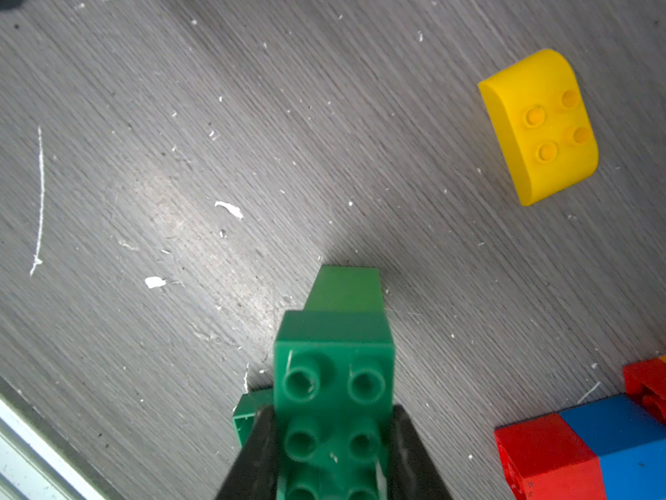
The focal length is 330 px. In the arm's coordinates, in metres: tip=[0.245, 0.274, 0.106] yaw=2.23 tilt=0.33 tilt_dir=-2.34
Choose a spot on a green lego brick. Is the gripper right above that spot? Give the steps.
Green lego brick: at (242, 416)
Spot straight below the gripper: (340, 422)
Error right in the picture ≈ -0.054 m
Error up in the picture ≈ -0.050 m
Picture right, in the arm's axes = (cos(yaw), sin(yaw)) = (cos(2.23), sin(2.23)) = (-0.612, 0.790)
Picture up, in the arm's axes = (-sin(yaw), cos(yaw)) = (-0.790, -0.612)
Move = error right × picture right + error up × picture up = -0.054 × (-0.612, 0.790) + (-0.050) × (-0.790, -0.612) = (0.073, -0.012) m
Target = tip + move = (0.245, 0.274) + (0.073, -0.012) = (0.318, 0.262) m
Length of the move = √(0.073² + (-0.012)²) = 0.074 m
Lined up (within 0.02 m)? 0.074 ≥ 0.02, so no
